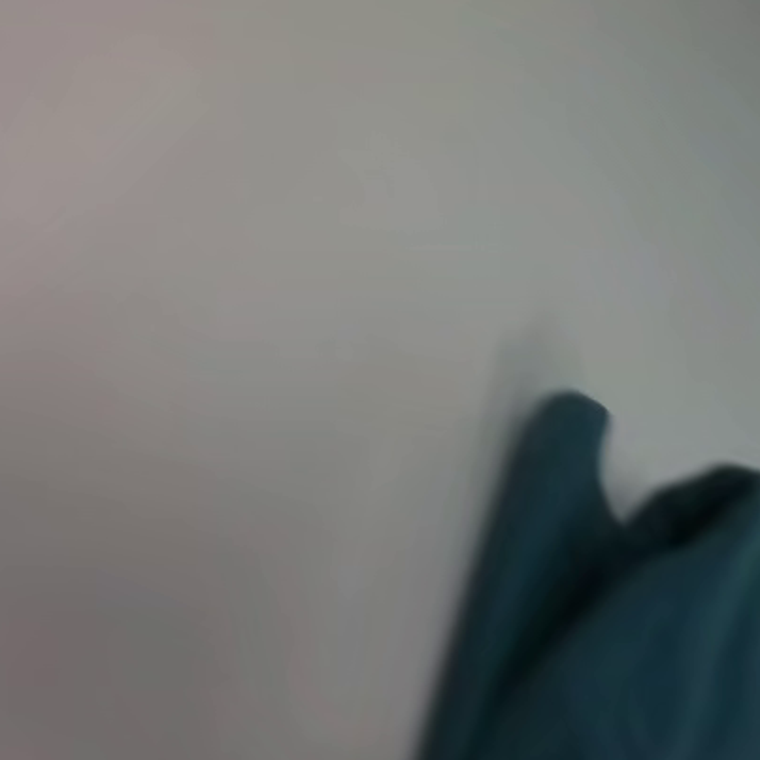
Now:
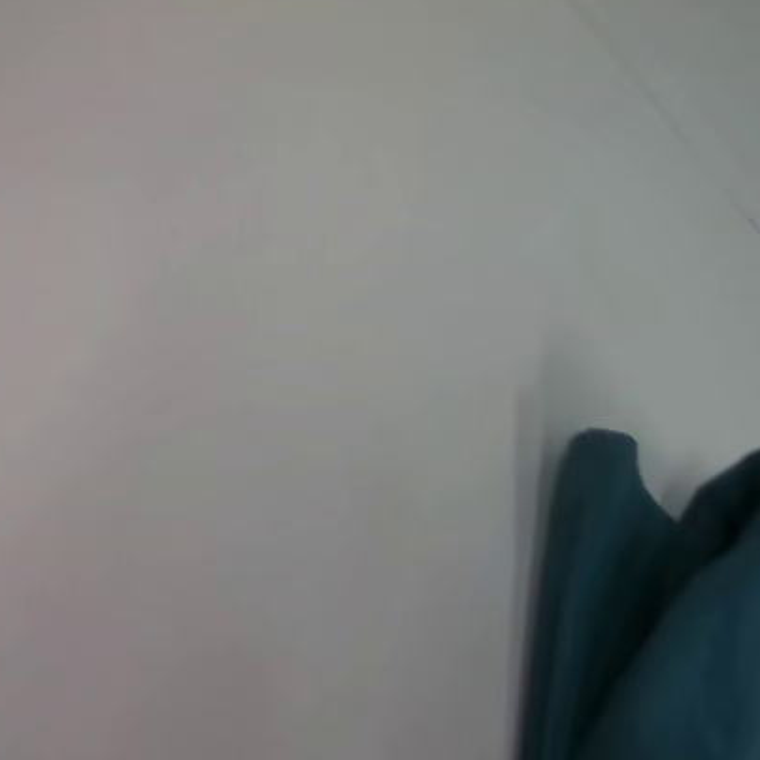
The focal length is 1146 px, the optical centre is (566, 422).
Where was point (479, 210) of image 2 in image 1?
[503, 157]
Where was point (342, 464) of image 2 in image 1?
[333, 324]
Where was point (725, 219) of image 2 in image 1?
[700, 277]
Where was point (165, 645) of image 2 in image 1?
[125, 415]
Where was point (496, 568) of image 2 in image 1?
[449, 494]
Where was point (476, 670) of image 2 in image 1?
[411, 584]
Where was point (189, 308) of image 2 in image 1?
[229, 103]
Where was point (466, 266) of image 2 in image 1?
[481, 201]
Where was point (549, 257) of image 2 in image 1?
[552, 231]
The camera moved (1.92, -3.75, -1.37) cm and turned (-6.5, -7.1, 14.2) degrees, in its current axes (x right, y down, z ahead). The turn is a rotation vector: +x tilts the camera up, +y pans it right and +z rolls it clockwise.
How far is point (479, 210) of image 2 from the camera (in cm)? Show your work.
Match in image 1: (503, 157)
Lens distortion: small
Corrected for the turn = (503, 157) rotated by (6.5, 7.1, -14.2) degrees = (563, 25)
Disparity in y = 25 - 210 = -185 px
Pixels from centre = 25 - 422 = -397 px
Depth = (focal length * move down - pixels from centre * move ahead) / disparity = (1146 * (-3.75) - (-397) * (-1.37)) / (-185) = (-4297.5 - 543.89) / (-185) = -4841.39 / (-185) = 26.2 cm
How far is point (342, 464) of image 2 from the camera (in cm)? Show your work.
Match in image 1: (333, 324)
Lens distortion: small
Corrected for the turn = (333, 324) rotated by (6.5, 7.1, -14.2) degrees = (442, 238)
Disparity in y = 238 - 464 = -226 px
Pixels from centre = 238 - 422 = -184 px
Depth = (focal length * move down - pixels from centre * move ahead) / disparity = (1146 * (-3.75) - (-184) * (-1.37)) / (-226) = (-4297.5 - 252.08) / (-226) = -4549.58 / (-226) = 20.1 cm
